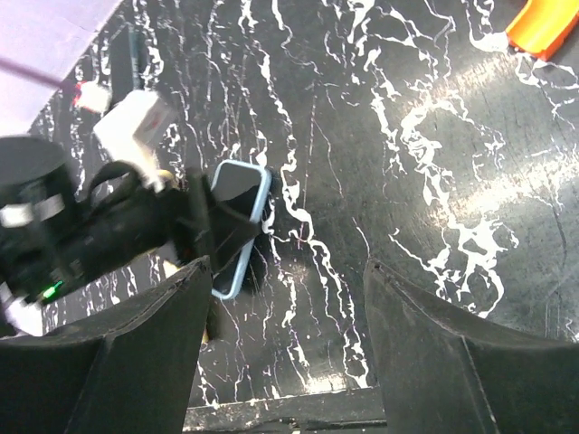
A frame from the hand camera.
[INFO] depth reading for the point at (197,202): 30 cm.
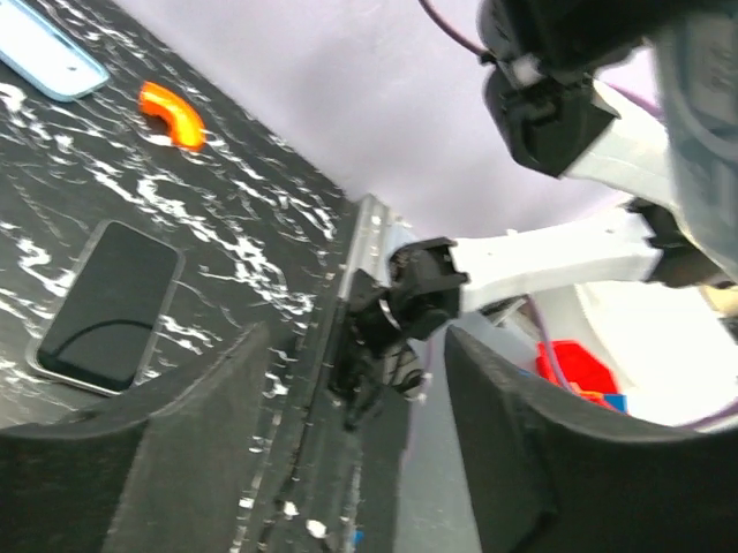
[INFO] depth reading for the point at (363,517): 41 cm.
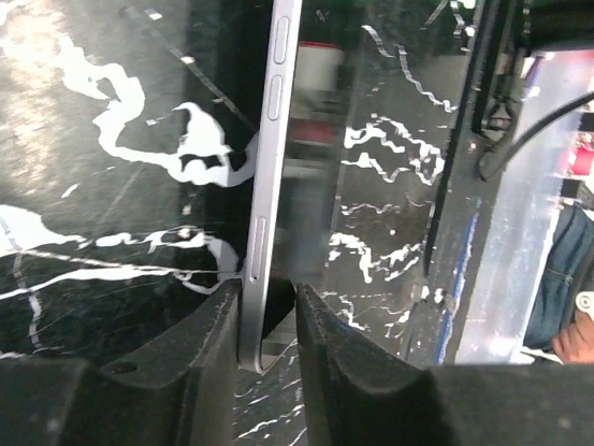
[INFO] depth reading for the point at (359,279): 23 cm.
